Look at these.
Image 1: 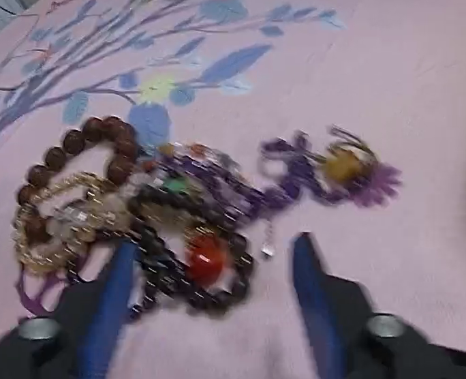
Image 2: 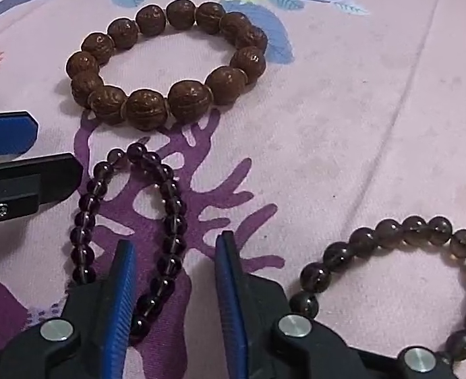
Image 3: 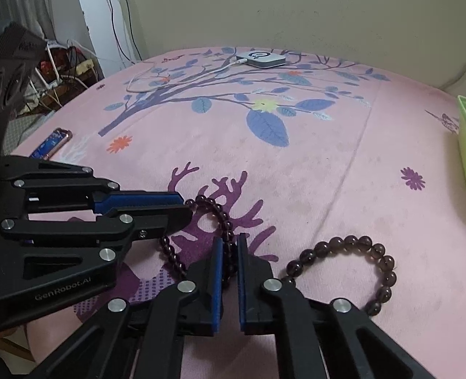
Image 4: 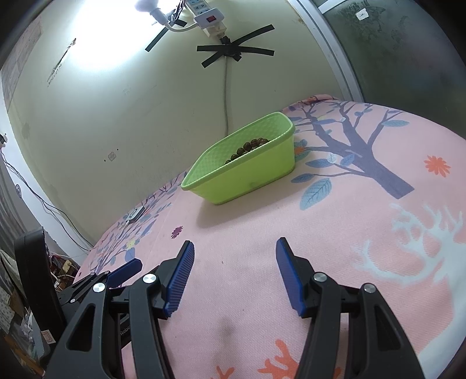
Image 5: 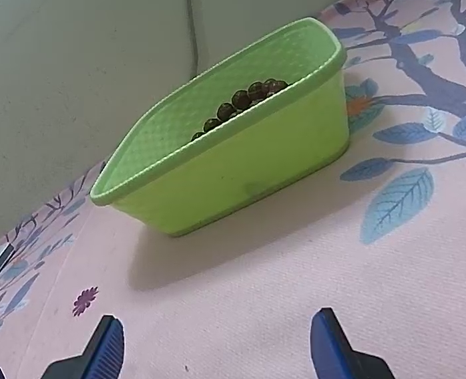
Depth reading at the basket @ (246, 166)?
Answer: about 21.4cm
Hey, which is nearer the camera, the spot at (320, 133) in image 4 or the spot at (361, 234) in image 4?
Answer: the spot at (361, 234) in image 4
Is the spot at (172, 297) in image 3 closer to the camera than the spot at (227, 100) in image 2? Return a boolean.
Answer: true
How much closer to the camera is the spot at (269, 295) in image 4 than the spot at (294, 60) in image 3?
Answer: 26.0cm
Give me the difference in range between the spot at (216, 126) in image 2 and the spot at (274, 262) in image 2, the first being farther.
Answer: about 3.7cm
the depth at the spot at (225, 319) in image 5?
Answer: about 17.4cm
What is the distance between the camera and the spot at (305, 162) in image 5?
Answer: about 21.8cm
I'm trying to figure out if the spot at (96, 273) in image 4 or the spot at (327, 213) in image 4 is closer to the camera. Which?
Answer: the spot at (327, 213) in image 4
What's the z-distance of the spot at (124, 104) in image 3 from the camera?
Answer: about 31.4cm
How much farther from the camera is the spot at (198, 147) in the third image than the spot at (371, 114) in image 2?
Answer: 3.4cm
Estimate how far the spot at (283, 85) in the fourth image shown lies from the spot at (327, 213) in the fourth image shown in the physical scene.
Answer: about 42.8cm
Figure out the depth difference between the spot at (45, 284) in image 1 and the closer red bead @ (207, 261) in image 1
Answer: about 3.8cm
